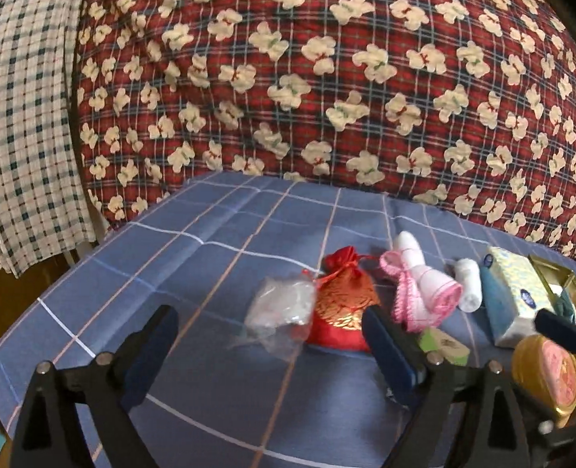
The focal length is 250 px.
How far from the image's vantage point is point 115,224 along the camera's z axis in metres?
0.63

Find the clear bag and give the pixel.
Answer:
(280, 315)

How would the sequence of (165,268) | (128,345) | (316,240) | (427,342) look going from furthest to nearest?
1. (316,240)
2. (165,268)
3. (427,342)
4. (128,345)

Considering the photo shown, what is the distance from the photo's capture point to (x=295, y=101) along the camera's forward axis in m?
0.39

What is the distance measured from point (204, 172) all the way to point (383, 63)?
18.12 inches

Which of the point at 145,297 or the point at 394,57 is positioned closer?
the point at 145,297

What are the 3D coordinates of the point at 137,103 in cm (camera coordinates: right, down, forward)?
(-37.5, -34.1, 46.9)

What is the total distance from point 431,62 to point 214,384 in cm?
52.9

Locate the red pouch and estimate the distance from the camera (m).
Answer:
(345,311), 0.174 m

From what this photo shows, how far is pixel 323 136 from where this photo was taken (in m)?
0.42

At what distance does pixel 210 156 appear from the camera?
0.52 metres

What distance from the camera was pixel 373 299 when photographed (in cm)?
19.0

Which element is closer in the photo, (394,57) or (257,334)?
(257,334)

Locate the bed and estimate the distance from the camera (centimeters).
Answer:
(204, 386), 13.6 centimeters

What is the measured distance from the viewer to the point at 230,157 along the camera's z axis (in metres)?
0.52

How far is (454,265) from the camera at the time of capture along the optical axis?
0.877 ft

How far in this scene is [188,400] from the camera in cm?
12.4

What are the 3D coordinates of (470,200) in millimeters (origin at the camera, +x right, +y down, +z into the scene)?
(401, -74, 419)

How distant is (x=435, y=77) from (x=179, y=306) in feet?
1.67

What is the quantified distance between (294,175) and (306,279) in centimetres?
33.9
